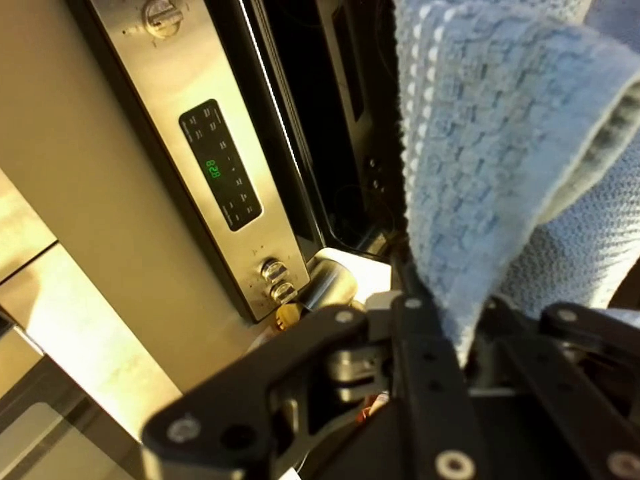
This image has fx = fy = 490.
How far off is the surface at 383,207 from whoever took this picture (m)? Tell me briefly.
Depth: 1.296 m.

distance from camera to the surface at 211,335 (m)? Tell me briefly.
1.066 m, roughly.

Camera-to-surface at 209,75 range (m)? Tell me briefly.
Looks like 0.780 m.

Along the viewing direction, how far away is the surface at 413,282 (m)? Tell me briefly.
0.141 m, roughly.

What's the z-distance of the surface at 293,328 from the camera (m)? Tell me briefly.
Somewhere near 0.115 m.

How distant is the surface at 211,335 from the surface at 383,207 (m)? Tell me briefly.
The distance is about 0.549 m.

